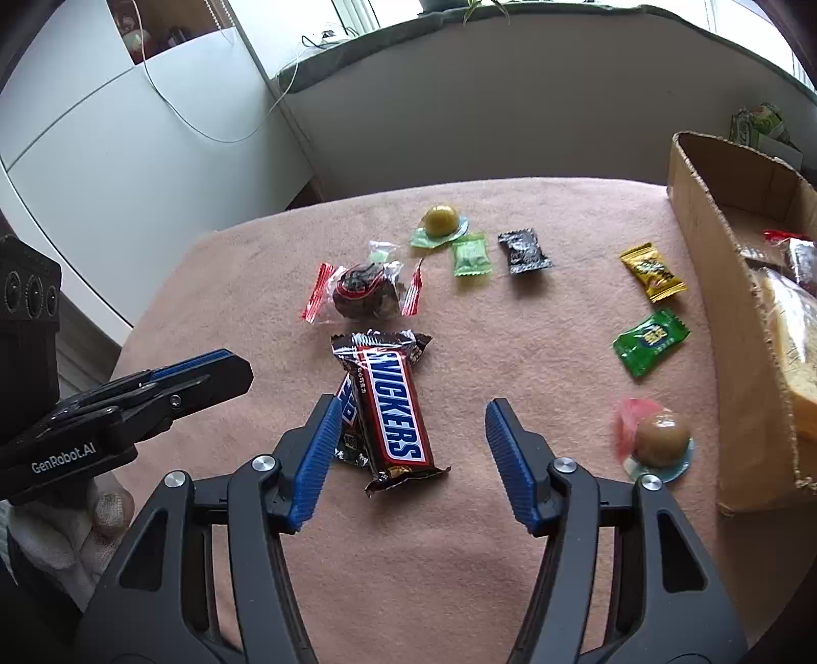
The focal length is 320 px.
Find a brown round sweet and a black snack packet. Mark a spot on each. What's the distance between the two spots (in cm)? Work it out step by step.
Brown round sweet: at (440, 220), depth: about 22.6 cm
Black snack packet: at (523, 247), depth: about 18.9 cm
Difference across the image: about 5.7 cm
Depth difference = 22.6 - 18.9 = 3.7 cm
Distance = sqrt(difference across the image^2 + depth difference^2) = sqrt(5.7^2 + 3.7^2) = 6.8 cm
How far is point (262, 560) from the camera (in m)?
0.043
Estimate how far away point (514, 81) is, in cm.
46.2
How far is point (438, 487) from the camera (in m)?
0.130
